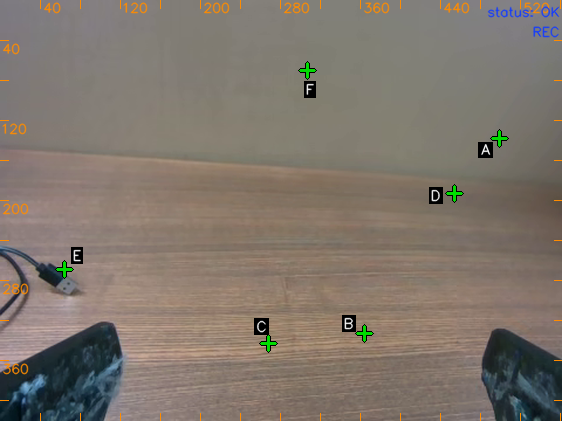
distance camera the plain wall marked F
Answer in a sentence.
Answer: In this image, the depth of the plain wall marked F is roughly 569 millimetres.
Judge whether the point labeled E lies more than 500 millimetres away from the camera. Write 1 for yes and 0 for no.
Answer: 0
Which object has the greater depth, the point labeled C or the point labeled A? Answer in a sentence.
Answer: Comparing the point labeled A and the point labeled C, the more distant object is the point labeled A.
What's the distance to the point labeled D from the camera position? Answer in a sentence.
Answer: From the look of it, the point labeled D is 625 millimetres from the camera.
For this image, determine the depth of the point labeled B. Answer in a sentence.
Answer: The distance between the lens and the point labeled B is 335 millimetres.
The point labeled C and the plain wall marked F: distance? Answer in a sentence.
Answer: The 3D distance between the point labeled C and the plain wall marked F comes to 411 millimetres.
